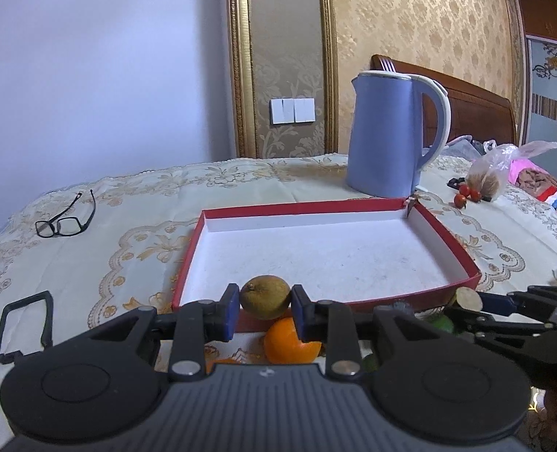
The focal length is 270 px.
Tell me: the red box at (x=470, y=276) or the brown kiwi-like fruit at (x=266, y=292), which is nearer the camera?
brown kiwi-like fruit
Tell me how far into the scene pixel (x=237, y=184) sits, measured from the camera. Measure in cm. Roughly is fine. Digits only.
54
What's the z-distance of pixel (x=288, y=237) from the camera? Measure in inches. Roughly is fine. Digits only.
14
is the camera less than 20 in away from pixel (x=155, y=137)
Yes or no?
No
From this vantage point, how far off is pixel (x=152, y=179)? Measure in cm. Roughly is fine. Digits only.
58
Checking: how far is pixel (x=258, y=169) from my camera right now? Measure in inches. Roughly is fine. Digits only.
24
